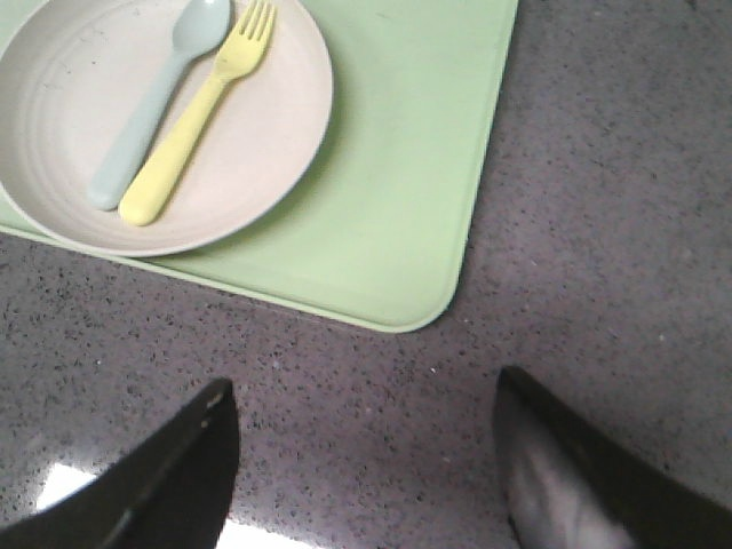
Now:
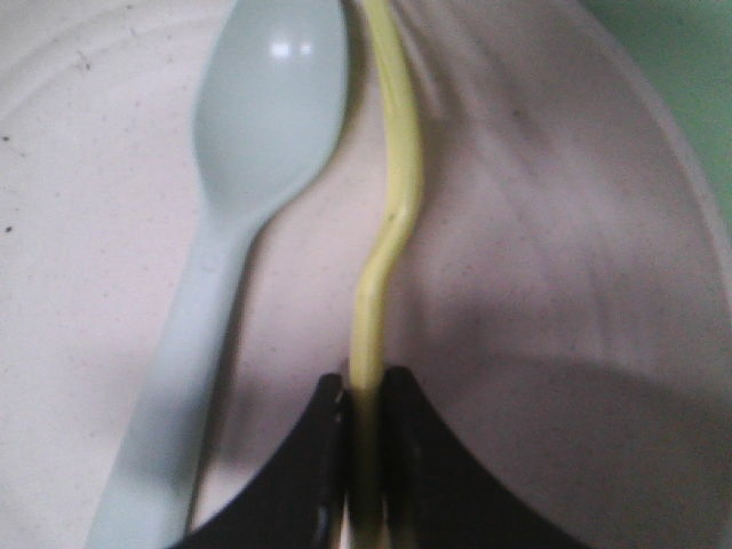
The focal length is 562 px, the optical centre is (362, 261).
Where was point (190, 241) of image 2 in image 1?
[164, 67]
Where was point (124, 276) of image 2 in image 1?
[136, 76]
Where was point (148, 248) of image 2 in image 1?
[148, 68]
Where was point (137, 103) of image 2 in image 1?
[156, 23]
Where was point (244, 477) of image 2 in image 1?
[167, 143]
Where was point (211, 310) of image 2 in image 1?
[167, 82]
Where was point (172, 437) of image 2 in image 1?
[143, 120]
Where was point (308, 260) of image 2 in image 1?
[206, 74]
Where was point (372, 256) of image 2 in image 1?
[228, 67]
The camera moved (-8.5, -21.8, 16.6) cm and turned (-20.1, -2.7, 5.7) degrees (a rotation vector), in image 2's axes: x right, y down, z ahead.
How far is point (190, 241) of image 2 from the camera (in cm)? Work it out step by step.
Match in image 1: (164, 67)
Lens distortion: small
With the camera's turn undone = (164, 67) rotated by (20.1, 2.7, -5.7) degrees = (123, -163)
Parallax in y = -163 - 241 = -404 px
Pixels from centre = -163 - 261 = -424 px
Depth = (focal length × move down - pixels from centre × move ahead) / parallax = (562 × (-21.8) - (-424) × 16.6) / (-404) = (-12251.6 - (-7038.4)) / (-404) = -5213.2 / (-404) = 12.9 cm
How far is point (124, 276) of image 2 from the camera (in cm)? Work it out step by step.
Match in image 1: (136, 76)
Lens distortion: small
With the camera's turn undone = (136, 76) rotated by (20.1, 2.7, -5.7) degrees = (94, -146)
Parallax in y = -146 - 276 = -422 px
Pixels from centre = -146 - 261 = -407 px
Depth = (focal length × move down - pixels from centre × move ahead) / parallax = (562 × (-21.8) - (-407) × 16.6) / (-422) = (-12251.6 - (-6756.2)) / (-422) = -5495.4 / (-422) = 13.0 cm
